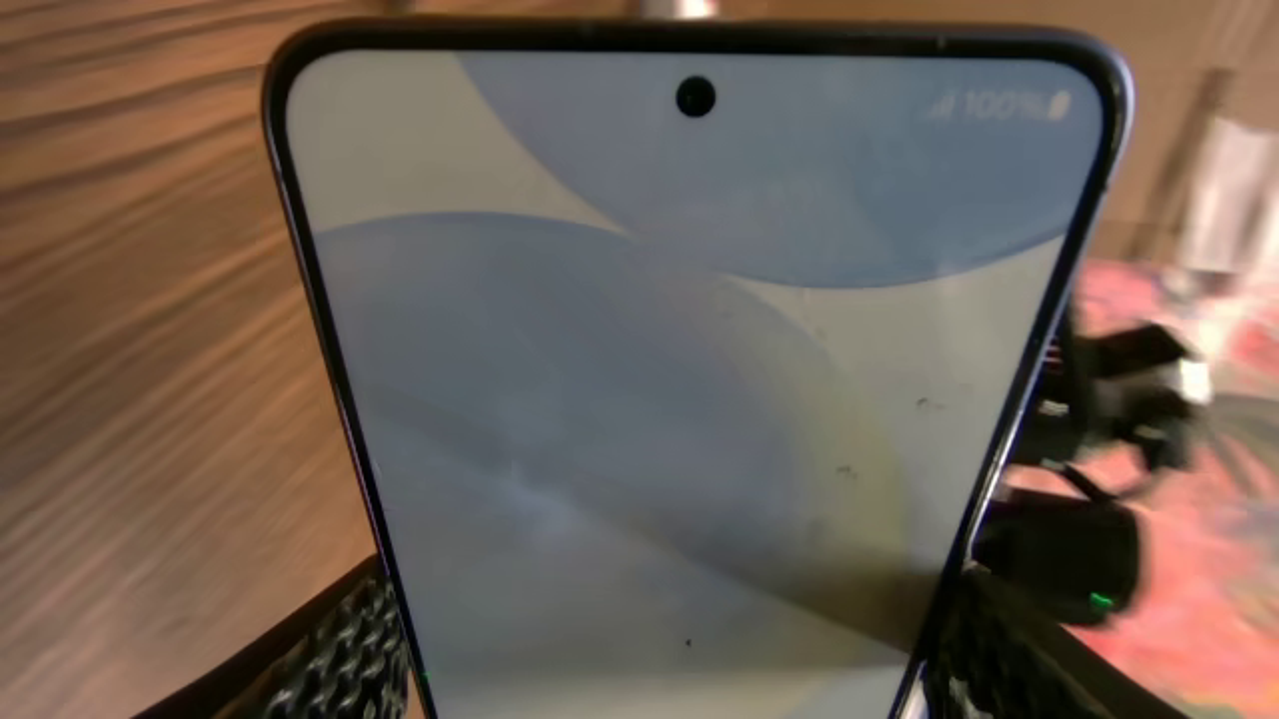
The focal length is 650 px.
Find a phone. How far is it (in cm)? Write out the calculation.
Location: (690, 246)
Endpoints: (330, 369), (1034, 369)
Size in pixels = 1034 − 330 = 704 px
Actual size ≈ 7.6 cm
Depth = focal length × actual size / size in pixels = 650 × 7.6 / 704 = 7.0 cm
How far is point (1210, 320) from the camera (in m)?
0.799
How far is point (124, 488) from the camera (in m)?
0.131
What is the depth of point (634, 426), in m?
0.074
